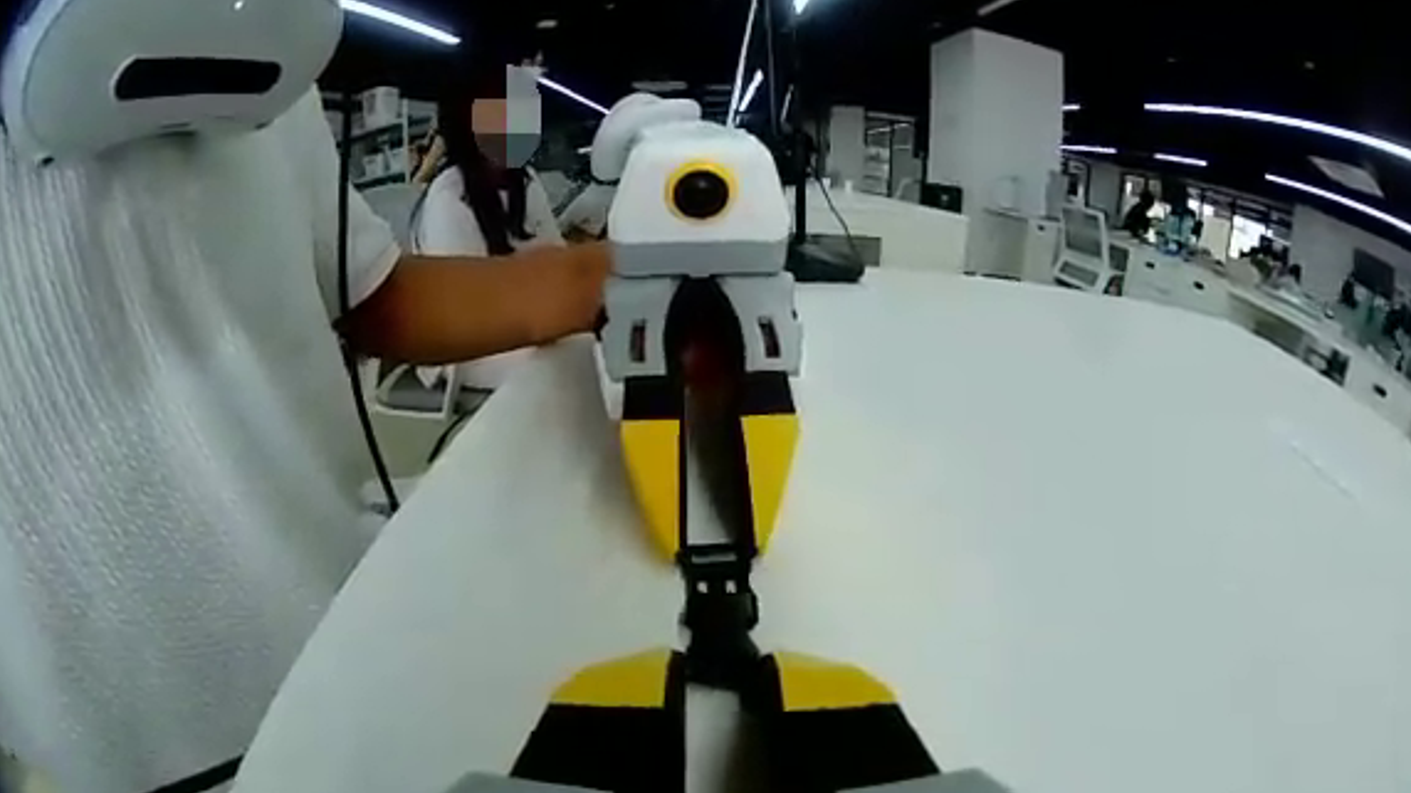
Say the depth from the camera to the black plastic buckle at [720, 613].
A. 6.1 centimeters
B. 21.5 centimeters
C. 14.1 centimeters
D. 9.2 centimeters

C.

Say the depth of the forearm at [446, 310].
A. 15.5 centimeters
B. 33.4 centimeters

B.

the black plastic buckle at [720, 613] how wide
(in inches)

0.8 inches

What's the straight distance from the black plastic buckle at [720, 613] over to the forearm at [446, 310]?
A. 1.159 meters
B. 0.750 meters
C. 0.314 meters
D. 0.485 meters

C.

